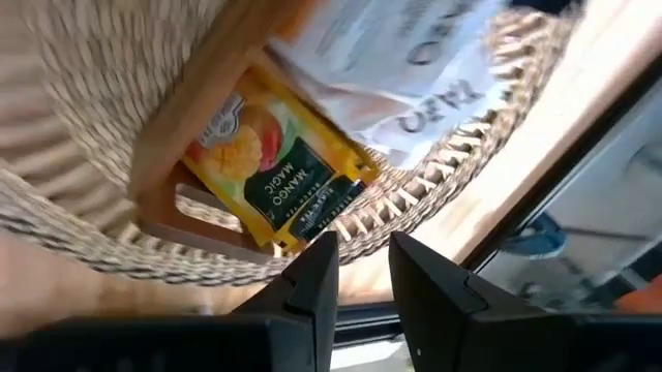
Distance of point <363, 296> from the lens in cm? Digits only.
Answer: 41.5
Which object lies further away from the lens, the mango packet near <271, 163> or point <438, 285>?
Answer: mango packet near <271, 163>
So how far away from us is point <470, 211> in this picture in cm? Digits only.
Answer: 37.1
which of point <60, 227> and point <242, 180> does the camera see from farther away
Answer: point <60, 227>
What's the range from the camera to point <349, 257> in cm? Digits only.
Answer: 33.5
